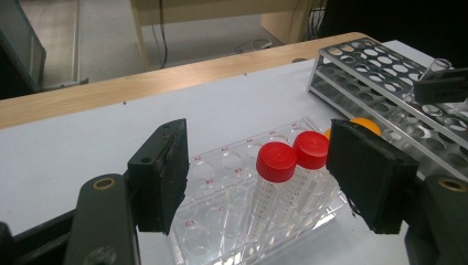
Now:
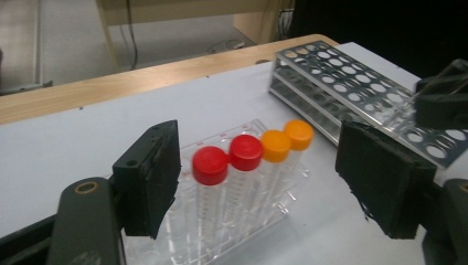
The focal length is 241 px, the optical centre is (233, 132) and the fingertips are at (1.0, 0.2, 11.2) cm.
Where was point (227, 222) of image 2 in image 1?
[278, 222]
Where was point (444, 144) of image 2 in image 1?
out of view
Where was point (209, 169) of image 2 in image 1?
[277, 165]
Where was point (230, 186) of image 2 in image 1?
[289, 184]
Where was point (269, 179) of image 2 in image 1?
[328, 179]
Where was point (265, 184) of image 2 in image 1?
[321, 185]
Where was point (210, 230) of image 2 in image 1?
[261, 229]
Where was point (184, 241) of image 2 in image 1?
[236, 238]
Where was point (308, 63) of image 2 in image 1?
[355, 61]
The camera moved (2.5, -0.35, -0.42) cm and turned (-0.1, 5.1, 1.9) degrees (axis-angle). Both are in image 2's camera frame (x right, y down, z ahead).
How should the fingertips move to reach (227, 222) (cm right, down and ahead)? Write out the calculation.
Match in image 1: (278, 222)
Lens distortion: small
With the camera's turn undone = (278, 222) rotated by (0.1, -5.1, -1.9) degrees = (259, 219)
Disparity in x = 259 - 227 = 32 px
Pixels from centre = 259 - 233 = 26 px
Depth = (focal length * move right - pixels from centre * move ahead) / disparity = (241 * 2.5 - 26 * (-0.42)) / 32 = (602.5 - (-10.92)) / 32 = 613.42 / 32 = 19.2 cm
Right of the camera = (x - centre x) * depth / focal length = (227 - 233) * 19.2 / 241 = -0.5 cm
Down from the camera = (y - centre y) * depth / focal length = (222 - 132) * 19.2 / 241 = 7.2 cm
From the fingertips = (right, down, depth) - fingertips = (-0.5, 7.2, 19.2) - (1.0, 0.2, 11.2) = (-1.5, 7.0, 8.0) cm
Between the fingers? no
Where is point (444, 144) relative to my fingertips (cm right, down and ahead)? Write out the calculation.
Match in image 1: out of view, so can't triangulate
Estimated depth ~ 24.0 cm
Right of the camera ~ 21.2 cm
Down from the camera ~ 1.1 cm
From the fingertips = (right, down, depth) - fingertips = (21.2, 1.1, 24.0) - (1.0, 0.2, 11.2) = (20.2, 0.9, 12.8) cm
Between the fingers? no
